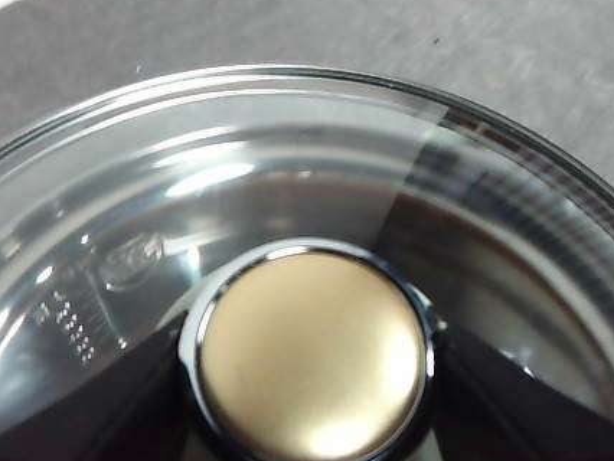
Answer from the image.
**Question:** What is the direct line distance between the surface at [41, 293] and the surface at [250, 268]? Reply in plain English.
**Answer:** Close to 8.6 centimetres.

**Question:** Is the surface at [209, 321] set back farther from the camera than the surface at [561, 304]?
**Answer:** nope

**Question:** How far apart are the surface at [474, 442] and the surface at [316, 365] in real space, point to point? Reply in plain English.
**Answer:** Estimated: 2.7 centimetres.

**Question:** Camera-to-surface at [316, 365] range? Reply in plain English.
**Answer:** Estimated at 10.6 centimetres.

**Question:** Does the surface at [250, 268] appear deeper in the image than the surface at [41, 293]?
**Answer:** nope

